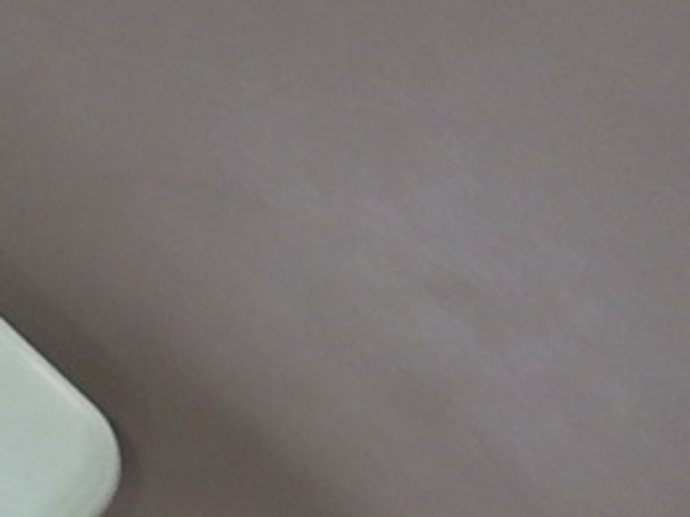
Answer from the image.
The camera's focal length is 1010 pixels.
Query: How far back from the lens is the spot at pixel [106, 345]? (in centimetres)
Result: The camera is separated from the spot at pixel [106, 345] by 46.0 cm.
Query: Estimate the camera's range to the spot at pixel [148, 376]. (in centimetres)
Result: Measured from the camera, the spot at pixel [148, 376] is 46.1 cm away.
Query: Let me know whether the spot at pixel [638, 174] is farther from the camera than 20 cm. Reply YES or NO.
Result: YES.
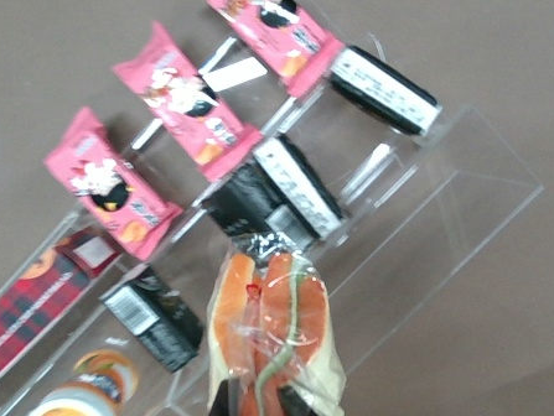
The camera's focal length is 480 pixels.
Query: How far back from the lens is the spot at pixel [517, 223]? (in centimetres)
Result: The camera is separated from the spot at pixel [517, 223] by 46.8 cm.
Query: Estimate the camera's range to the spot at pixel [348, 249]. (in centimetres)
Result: Measured from the camera, the spot at pixel [348, 249] is 47.1 cm away.
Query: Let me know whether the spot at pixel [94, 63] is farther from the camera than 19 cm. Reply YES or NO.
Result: YES.
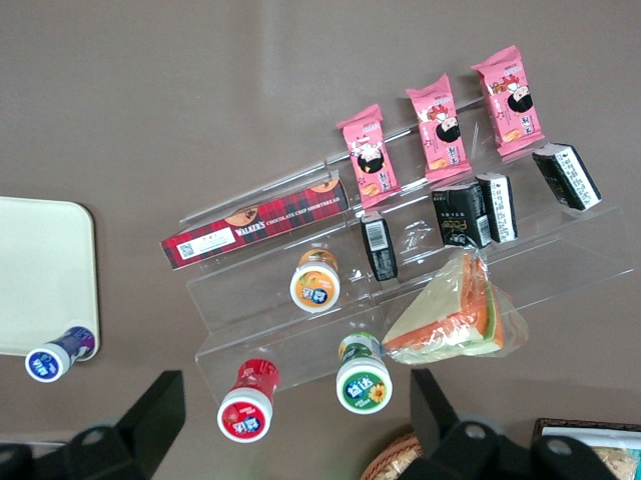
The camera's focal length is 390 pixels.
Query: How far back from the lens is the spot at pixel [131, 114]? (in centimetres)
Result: The camera is separated from the spot at pixel [131, 114] by 56.2 cm.
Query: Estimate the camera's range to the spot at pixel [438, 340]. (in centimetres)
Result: Measured from the camera, the spot at pixel [438, 340] is 37.9 cm away.
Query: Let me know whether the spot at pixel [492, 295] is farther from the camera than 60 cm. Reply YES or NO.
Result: NO.
